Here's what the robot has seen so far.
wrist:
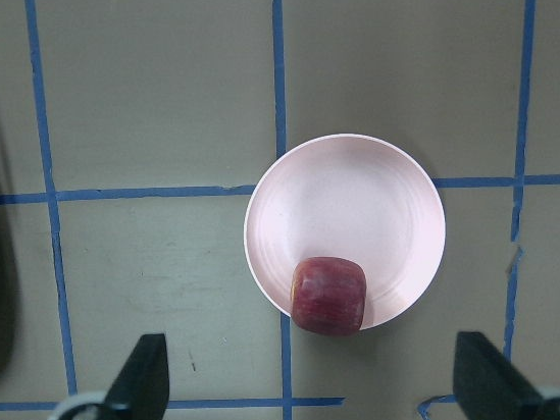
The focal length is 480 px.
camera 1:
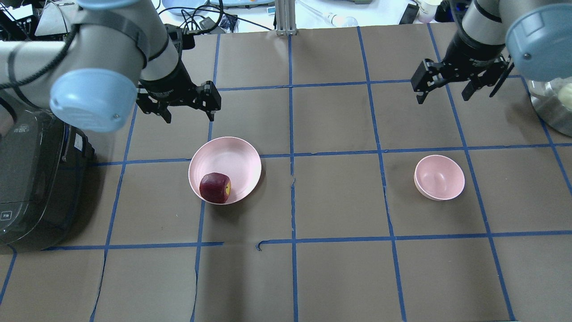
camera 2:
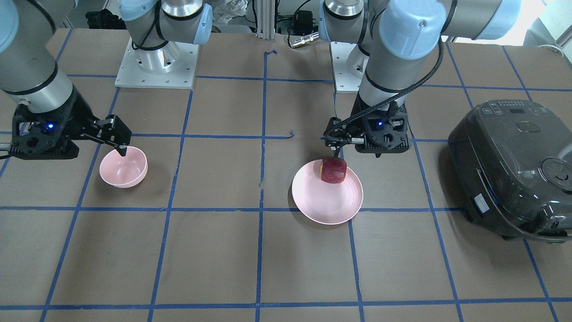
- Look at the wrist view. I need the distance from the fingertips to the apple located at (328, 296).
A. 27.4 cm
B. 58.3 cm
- A
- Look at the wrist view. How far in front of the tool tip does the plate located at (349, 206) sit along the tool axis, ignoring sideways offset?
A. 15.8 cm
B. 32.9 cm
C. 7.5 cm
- B
